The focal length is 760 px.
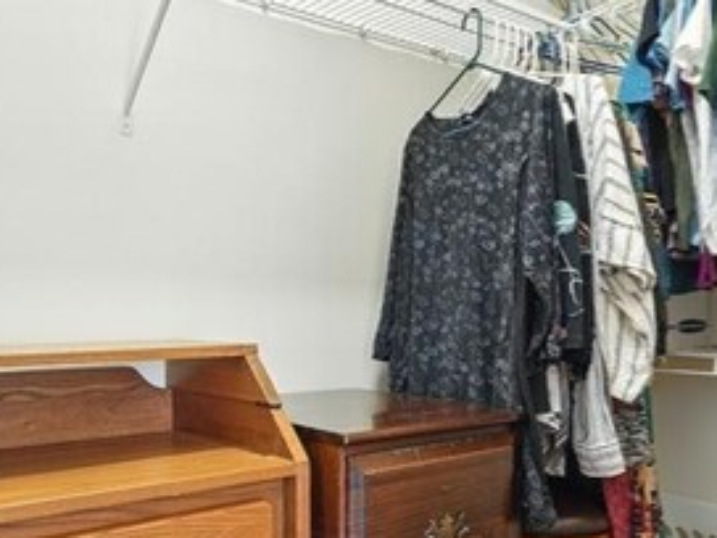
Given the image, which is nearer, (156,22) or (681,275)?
(156,22)

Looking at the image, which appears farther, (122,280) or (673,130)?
(673,130)

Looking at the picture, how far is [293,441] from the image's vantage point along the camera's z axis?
3.67ft

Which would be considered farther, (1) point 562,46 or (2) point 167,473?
(1) point 562,46

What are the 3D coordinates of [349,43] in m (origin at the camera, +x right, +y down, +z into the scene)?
(-0.02, -0.52, 1.80)

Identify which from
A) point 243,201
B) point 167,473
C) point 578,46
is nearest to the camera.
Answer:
point 167,473

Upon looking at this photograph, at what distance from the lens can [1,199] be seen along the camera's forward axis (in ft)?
4.26

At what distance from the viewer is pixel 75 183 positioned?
138cm

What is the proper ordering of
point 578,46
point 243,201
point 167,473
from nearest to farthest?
point 167,473
point 243,201
point 578,46

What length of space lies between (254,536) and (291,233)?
774 millimetres

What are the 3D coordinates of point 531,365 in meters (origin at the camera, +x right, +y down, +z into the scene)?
(0.32, 0.18, 1.42)

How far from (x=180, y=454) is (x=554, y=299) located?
27.9 inches

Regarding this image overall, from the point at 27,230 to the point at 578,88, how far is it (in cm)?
107

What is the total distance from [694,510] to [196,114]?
5.76 feet

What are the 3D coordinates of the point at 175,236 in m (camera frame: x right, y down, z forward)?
(-0.36, -0.06, 1.50)

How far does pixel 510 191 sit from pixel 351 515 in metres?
0.69

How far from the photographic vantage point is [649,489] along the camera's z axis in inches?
60.5

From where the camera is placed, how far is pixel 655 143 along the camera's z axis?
68.4 inches

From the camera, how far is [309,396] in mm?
1587

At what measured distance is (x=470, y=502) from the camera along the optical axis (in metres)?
1.28

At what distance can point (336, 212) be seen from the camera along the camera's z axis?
5.77 feet

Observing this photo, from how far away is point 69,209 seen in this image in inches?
53.9

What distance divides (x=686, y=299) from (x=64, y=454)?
1809 mm
